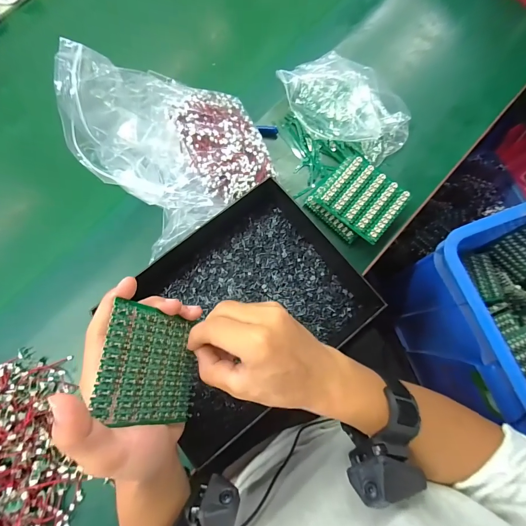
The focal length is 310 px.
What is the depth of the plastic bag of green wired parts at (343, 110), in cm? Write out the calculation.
Edge pixels: (285, 140), (401, 99)
True size ~ 16.8 cm
Size in the image = sqrt((401 - 285)**2 + (140 - 99)**2) = 123 px
Depth = focal length * true size / size in the image = 310 * 16.8 / 123 = 42.3 cm
